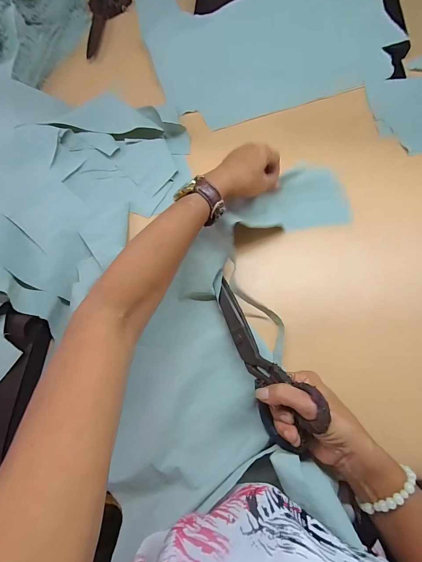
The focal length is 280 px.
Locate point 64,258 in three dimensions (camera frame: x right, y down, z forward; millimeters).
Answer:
(-196, -31, 373)

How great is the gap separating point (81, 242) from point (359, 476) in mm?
410

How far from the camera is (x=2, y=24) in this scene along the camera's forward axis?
466mm

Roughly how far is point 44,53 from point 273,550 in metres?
0.780

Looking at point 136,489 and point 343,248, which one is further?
point 343,248

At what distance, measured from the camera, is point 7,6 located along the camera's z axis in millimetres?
466

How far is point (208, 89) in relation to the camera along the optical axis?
22.20 inches

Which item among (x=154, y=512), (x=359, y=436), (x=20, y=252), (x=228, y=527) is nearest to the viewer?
(x=228, y=527)

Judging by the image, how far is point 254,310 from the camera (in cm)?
36.1

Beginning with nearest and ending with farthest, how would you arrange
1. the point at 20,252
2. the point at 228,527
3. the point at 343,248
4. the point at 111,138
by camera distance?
1. the point at 228,527
2. the point at 20,252
3. the point at 343,248
4. the point at 111,138

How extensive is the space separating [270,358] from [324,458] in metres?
0.108

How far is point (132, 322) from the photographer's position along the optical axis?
242 millimetres

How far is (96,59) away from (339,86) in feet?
1.568

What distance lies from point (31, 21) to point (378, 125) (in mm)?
646

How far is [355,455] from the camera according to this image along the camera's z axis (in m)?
0.247

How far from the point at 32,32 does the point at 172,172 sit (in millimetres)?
391

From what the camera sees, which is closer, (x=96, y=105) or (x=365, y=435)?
(x=365, y=435)

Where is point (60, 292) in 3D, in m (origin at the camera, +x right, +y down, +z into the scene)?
(-0.196, 0.014, 0.362)

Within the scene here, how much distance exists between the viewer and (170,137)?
18.11 inches

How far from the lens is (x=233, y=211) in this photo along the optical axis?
1.222 ft

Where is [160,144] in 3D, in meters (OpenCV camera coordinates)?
(-0.084, -0.229, 0.455)

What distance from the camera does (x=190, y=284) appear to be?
1.177 feet

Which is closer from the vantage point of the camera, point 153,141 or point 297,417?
point 297,417
